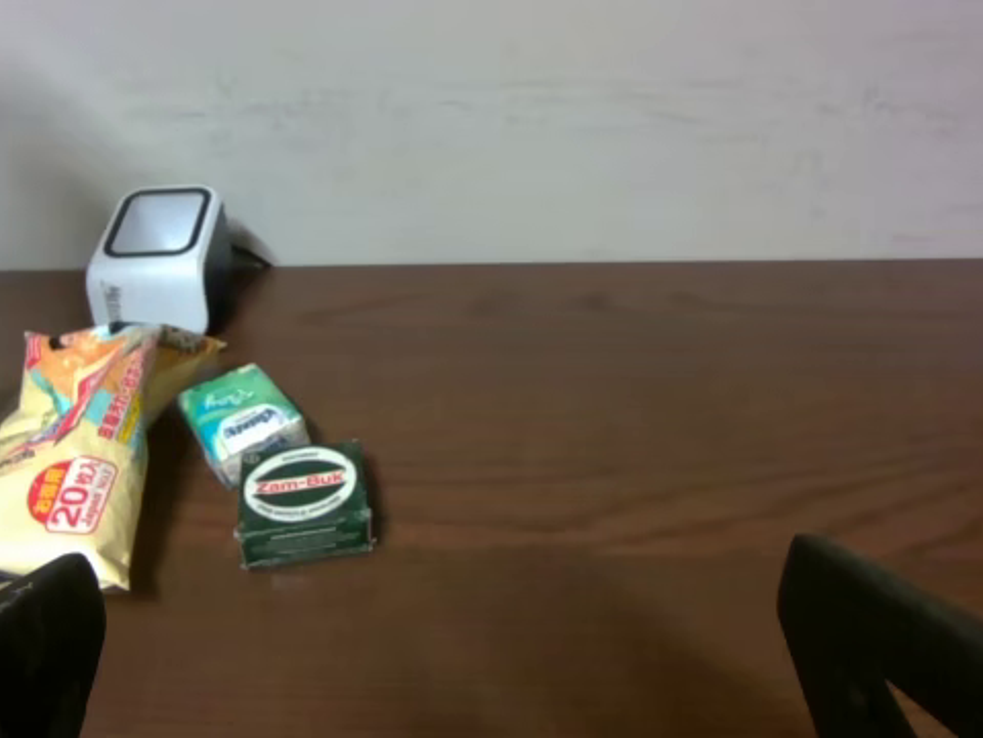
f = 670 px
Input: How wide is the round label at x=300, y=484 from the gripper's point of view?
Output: 0.055 m
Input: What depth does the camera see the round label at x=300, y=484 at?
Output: 0.326 m
